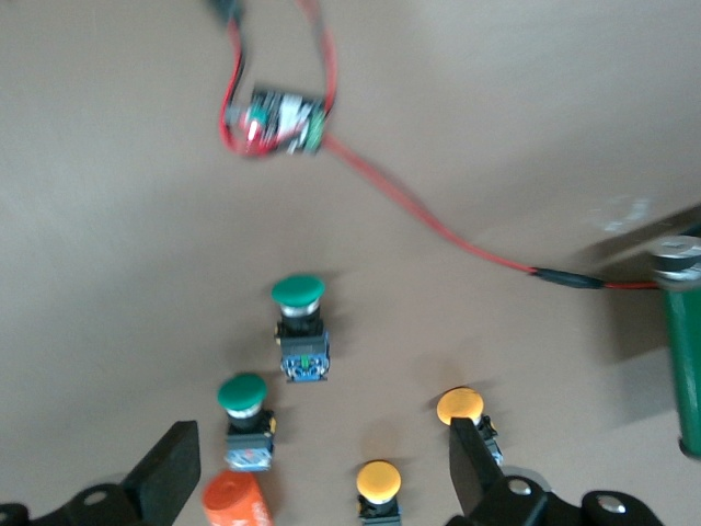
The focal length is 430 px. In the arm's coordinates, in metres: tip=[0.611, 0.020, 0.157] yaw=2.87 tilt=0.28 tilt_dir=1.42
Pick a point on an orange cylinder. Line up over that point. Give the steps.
Orange cylinder: pixel (236, 501)
Spot straight below the gripper: (331, 268)
Gap right in the picture ~ -0.088 m
Gap up in the picture ~ -0.193 m
Picture right, in the arm's axes = (cos(yaw), sin(yaw)) = (cos(2.87), sin(2.87)) = (-0.963, 0.268)
Picture up, in the arm's axes = (-sin(yaw), cos(yaw)) = (-0.268, -0.963)
Move = gap right * picture right + gap up * picture up = -0.088 * (-0.963, 0.268) + (-0.193) * (-0.268, -0.963) = (0.136, 0.162) m
New position = tip + move = (0.611, 0.020) + (0.136, 0.162) = (0.747, 0.182) m
Distance to move = sqrt(0.136**2 + 0.162**2) = 0.212 m
Lined up to begin with (within 0.02 m)? 0.212 >= 0.02, so no
